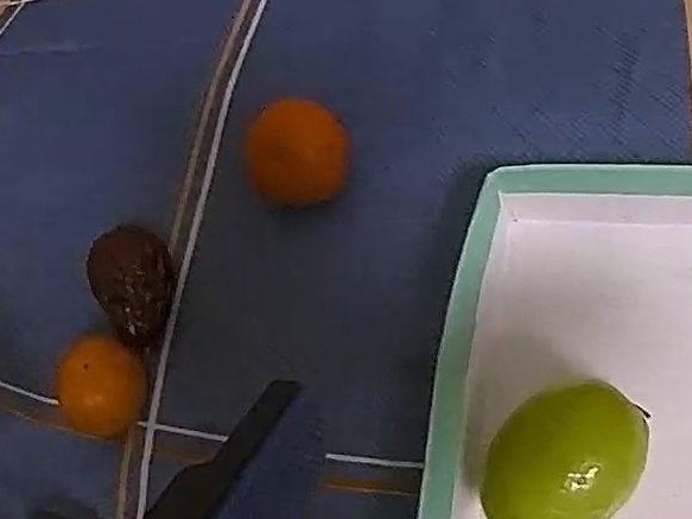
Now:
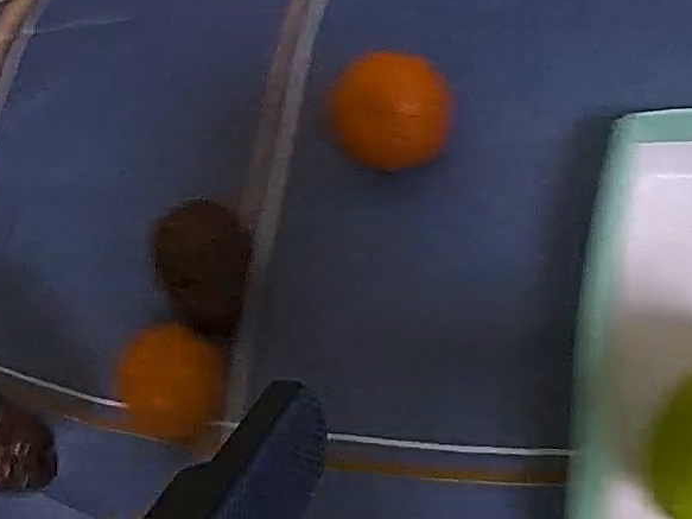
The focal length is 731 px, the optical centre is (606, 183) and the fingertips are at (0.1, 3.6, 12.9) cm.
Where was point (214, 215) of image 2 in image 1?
[143, 239]
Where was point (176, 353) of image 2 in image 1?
[107, 360]
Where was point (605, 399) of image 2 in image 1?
[459, 423]
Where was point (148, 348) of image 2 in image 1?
[84, 355]
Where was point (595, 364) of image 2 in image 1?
[452, 392]
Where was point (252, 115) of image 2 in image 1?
[185, 146]
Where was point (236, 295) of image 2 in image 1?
[160, 312]
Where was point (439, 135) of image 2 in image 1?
[337, 178]
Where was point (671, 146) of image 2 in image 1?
[537, 197]
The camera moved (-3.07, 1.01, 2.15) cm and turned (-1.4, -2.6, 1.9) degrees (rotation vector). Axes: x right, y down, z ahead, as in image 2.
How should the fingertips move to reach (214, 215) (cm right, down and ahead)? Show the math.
In image 1: (143, 239)
Lens distortion: too large to triangulate
Estimated depth ≈ 20.9 cm
Right of the camera ≈ -12.5 cm
Down from the camera ≈ 1.0 cm
Offset = (right, down, depth) - fingertips = (-12.5, 1.0, 20.9) - (0.1, 3.6, 12.9) = (-12.6, -2.6, 8.0) cm
Between the fingers? no
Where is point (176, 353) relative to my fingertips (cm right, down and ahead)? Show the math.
In image 1: (107, 360)
Lens distortion: too large to triangulate
Estimated depth ≈ 18.5 cm
Right of the camera ≈ -12.7 cm
Down from the camera ≈ 5.0 cm
Offset = (right, down, depth) - fingertips = (-12.7, 5.0, 18.5) - (0.1, 3.6, 12.9) = (-12.8, 1.4, 5.6) cm
Between the fingers? no
